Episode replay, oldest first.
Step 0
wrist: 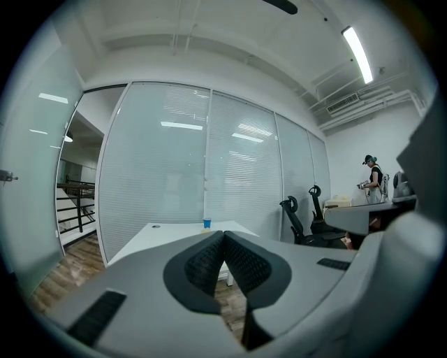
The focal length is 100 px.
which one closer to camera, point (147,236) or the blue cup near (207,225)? Closer: point (147,236)
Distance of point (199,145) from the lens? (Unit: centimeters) Around 102.6 cm.
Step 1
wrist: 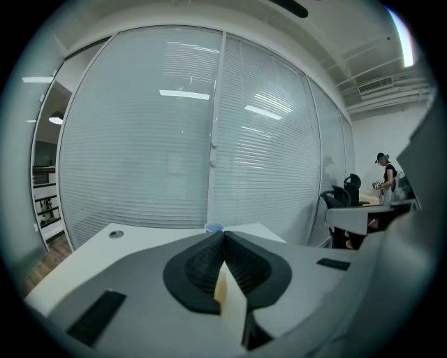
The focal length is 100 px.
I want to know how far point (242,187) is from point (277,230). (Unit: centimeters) My estimate is 48.6 cm.
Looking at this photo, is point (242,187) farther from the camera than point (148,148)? yes
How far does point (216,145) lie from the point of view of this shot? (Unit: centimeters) It's roughly 50.3 cm from the lens.
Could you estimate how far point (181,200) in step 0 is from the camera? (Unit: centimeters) 91.9 cm from the camera.
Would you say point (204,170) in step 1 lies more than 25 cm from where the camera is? yes
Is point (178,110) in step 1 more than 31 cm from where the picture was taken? yes
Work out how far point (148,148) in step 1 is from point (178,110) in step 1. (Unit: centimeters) Roughly 25.0 cm in a straight line.
